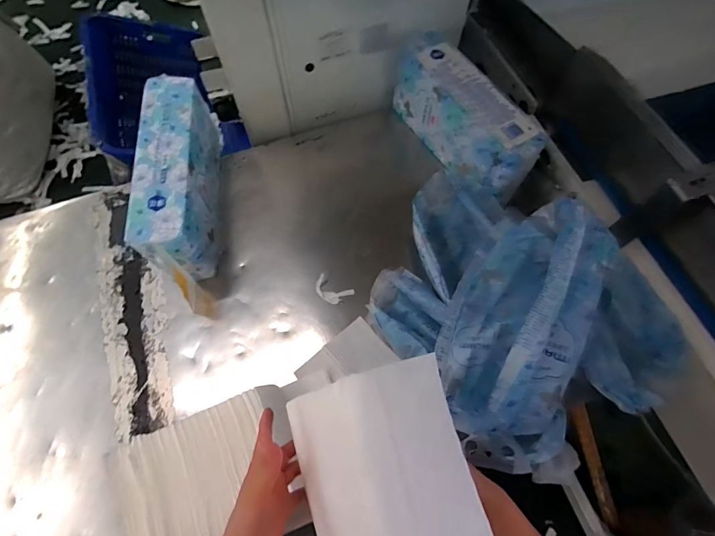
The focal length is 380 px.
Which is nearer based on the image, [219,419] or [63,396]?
[219,419]

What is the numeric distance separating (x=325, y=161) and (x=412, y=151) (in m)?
0.239

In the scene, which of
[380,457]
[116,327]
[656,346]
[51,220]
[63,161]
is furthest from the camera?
[63,161]

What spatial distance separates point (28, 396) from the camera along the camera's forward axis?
2.138ft

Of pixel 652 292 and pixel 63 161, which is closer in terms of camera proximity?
pixel 652 292

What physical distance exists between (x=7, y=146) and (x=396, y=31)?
1.738 meters

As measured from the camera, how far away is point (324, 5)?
68.1 centimetres

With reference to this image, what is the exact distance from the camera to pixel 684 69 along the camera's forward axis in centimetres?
73.5

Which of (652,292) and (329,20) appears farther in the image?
(329,20)

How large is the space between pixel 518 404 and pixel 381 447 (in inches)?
11.43

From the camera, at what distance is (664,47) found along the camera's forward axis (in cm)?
72.9

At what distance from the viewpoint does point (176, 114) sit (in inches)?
26.94

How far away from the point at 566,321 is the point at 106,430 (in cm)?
72.2

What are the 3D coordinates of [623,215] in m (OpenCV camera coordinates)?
(0.430, -0.085, 0.621)

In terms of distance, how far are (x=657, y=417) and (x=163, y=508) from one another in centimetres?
84.6

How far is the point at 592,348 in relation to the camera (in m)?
0.605

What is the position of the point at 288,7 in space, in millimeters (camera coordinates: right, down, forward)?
(-119, -445, 659)

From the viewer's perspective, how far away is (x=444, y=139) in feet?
2.498

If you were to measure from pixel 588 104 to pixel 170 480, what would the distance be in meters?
0.891

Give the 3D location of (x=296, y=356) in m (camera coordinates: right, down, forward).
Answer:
(-0.103, 0.150, 0.654)

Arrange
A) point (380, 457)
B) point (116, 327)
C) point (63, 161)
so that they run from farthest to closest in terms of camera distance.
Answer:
point (63, 161), point (116, 327), point (380, 457)

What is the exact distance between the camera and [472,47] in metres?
0.905

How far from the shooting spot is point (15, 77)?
1537 millimetres
